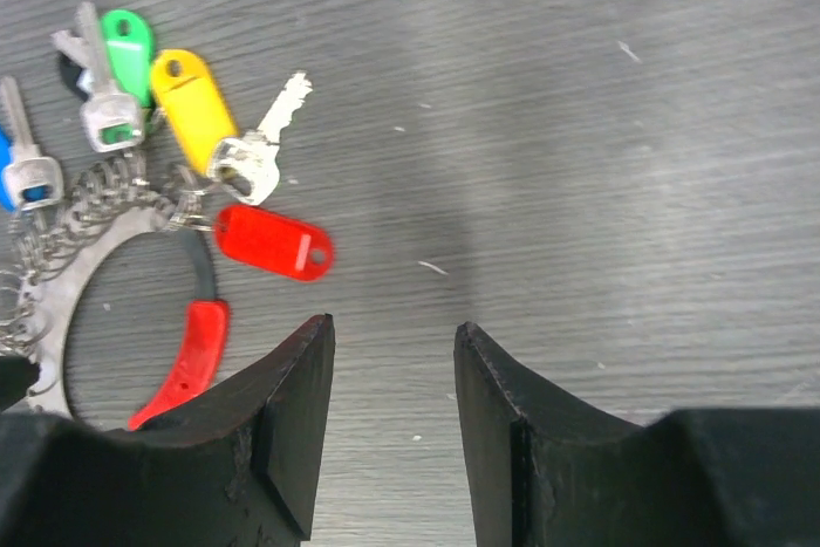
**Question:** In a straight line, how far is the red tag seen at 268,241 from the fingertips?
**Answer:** 7.1 cm.

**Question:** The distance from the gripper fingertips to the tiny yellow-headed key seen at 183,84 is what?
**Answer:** 12.1 cm.

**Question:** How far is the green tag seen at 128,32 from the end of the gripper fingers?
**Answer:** 15.1 cm.

